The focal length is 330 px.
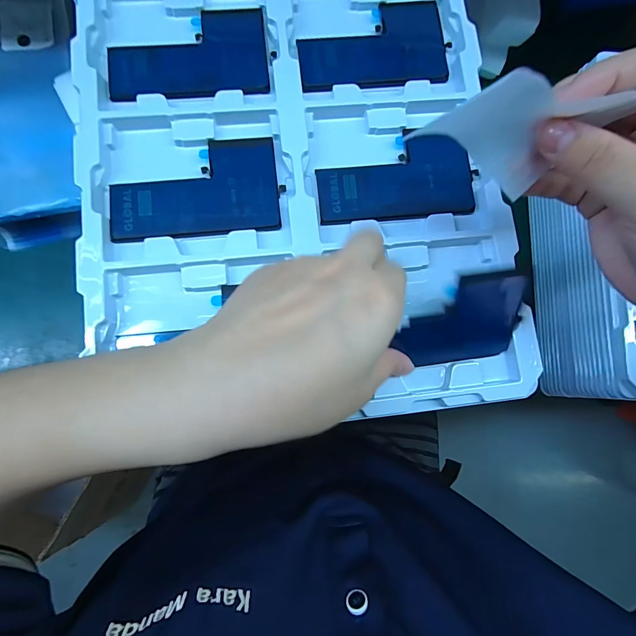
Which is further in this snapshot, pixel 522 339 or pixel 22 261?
pixel 22 261

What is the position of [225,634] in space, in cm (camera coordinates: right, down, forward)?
(-4.3, 15.0, 15.4)

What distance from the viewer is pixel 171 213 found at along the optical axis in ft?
0.730

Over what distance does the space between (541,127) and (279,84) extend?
17.0cm

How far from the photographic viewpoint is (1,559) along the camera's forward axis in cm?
17.2

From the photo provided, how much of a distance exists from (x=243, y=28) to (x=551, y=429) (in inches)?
53.16

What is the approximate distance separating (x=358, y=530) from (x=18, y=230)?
0.441 metres

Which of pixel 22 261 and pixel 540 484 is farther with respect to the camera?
pixel 540 484

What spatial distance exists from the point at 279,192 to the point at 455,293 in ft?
0.440

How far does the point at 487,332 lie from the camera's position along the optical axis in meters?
0.211

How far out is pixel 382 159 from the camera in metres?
0.240

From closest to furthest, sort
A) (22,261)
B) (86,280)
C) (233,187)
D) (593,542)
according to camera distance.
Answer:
1. (86,280)
2. (233,187)
3. (22,261)
4. (593,542)

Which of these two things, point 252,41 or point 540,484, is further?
point 540,484

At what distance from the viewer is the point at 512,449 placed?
118.1 centimetres

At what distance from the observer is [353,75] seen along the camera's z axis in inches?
9.72

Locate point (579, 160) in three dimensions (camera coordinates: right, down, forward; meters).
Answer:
(0.114, -0.068, 0.146)

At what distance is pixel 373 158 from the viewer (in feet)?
0.788

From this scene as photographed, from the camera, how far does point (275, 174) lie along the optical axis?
0.235 meters

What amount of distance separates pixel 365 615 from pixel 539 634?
97mm

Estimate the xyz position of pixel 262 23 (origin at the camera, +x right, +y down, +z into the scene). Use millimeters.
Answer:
(-39, -213, 252)

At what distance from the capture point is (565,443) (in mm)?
1064

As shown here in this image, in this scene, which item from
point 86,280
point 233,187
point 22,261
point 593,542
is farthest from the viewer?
point 593,542

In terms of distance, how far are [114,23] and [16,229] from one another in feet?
0.778
